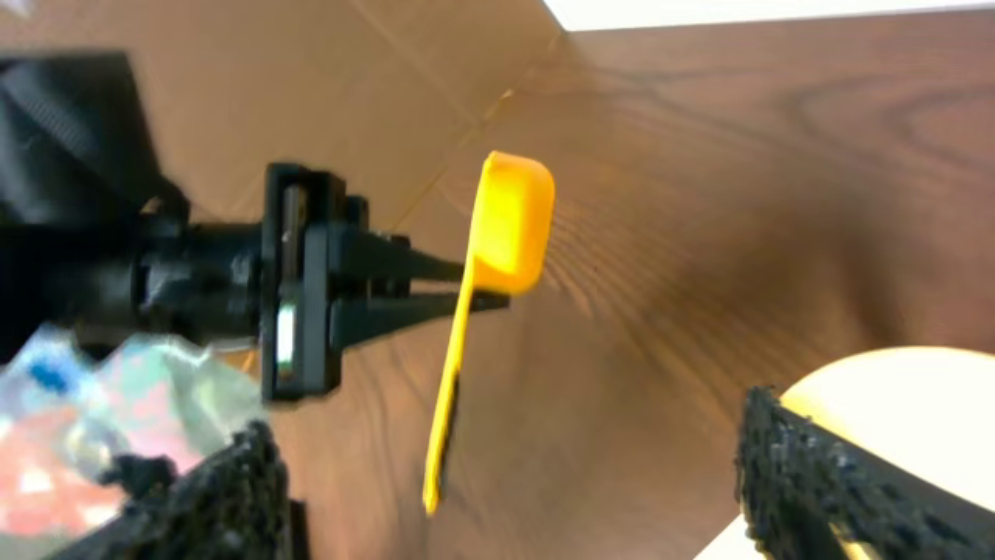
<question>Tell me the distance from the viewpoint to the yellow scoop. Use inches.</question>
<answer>7.9 inches</answer>
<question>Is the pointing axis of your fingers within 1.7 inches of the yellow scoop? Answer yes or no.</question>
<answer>Yes</answer>
